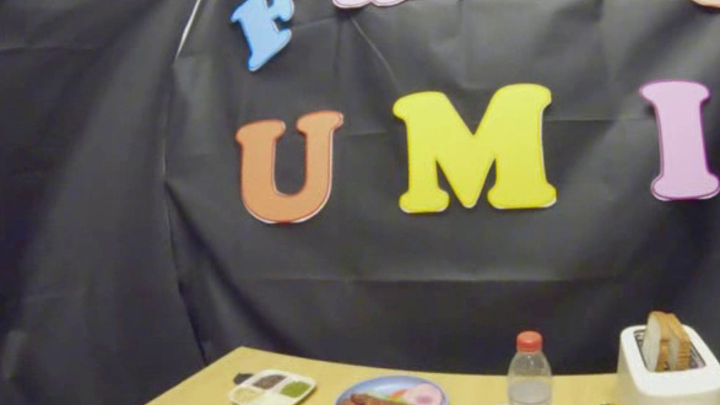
What's the depth to the white toaster at (670,379)?
[A] 121.1 centimetres
[B] 60.3 centimetres
[C] 30.0 centimetres
[D] 243.3 centimetres
[C] 30.0 centimetres

camera to the small white tray at (272,389) distance pls
[A] 138.9 centimetres
[B] 70.7 centimetres
[C] 18.4 centimetres
[D] 36.0 centimetres
[B] 70.7 centimetres

Checking: how far is the surface at (486,177) from my camera right now?
[A] 152.9 centimetres
[B] 289.8 centimetres
[C] 80.7 centimetres
[C] 80.7 centimetres

Tell me the depth offset from the surface at (602,219) to the surface at (485,311).
[A] 18.4 centimetres
[B] 41.7 centimetres
[C] 27.7 centimetres
[D] 12.2 centimetres
[D] 12.2 centimetres

Could you check which is nearer to the camera, the surface at (277,124) or the surface at (498,307)?
[A] the surface at (277,124)
[B] the surface at (498,307)
[B] the surface at (498,307)

What's the 3D distance the surface at (277,124) to the white toaster at (670,379)?
[A] 759.7 centimetres
[B] 202.8 centimetres
[C] 104.8 centimetres
[D] 392.5 centimetres
[C] 104.8 centimetres

